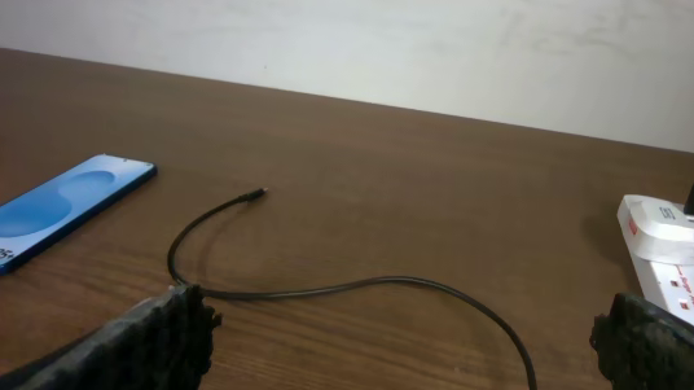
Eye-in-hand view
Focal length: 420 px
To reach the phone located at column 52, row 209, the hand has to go left.
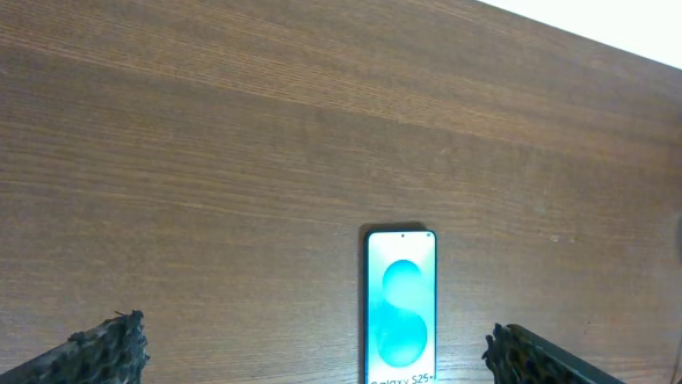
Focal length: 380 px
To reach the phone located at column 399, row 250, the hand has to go right.
